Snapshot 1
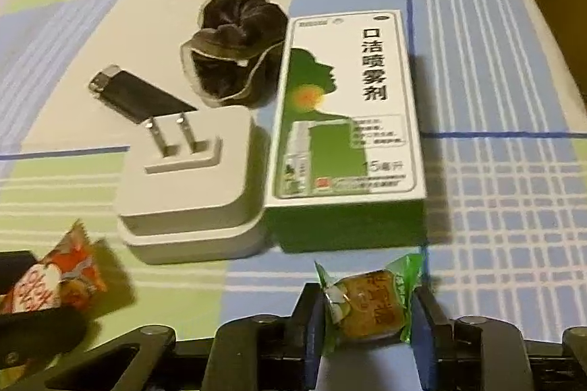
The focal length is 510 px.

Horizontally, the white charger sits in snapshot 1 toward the left.
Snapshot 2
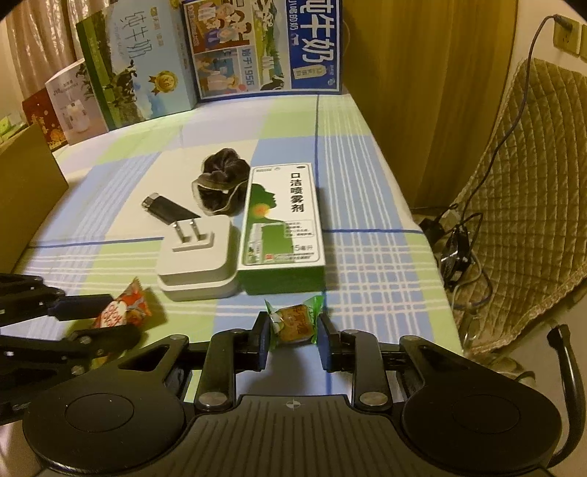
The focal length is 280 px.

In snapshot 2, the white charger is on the left.
